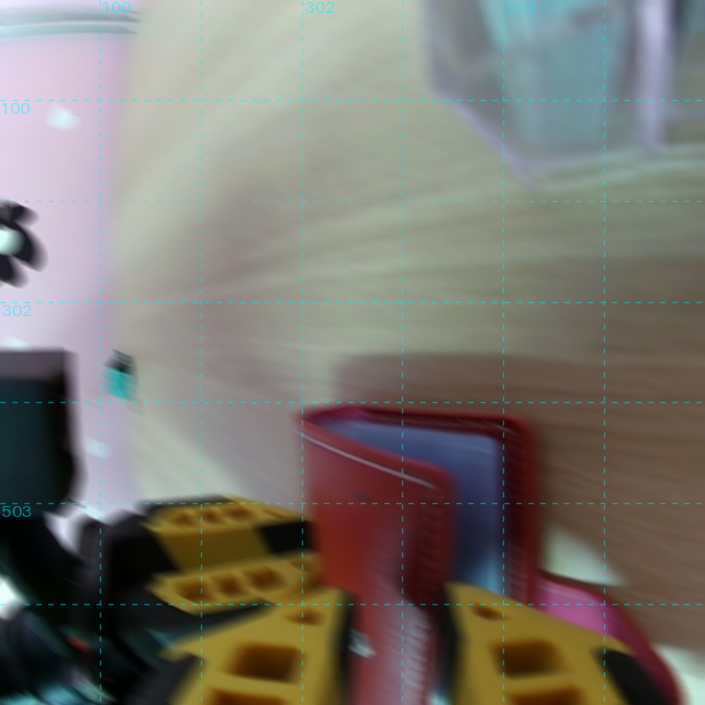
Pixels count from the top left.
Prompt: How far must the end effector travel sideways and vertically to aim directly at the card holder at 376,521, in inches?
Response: left: 0.2 inches; up: 0.2 inches

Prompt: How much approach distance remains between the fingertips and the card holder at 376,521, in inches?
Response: 0.8 inches

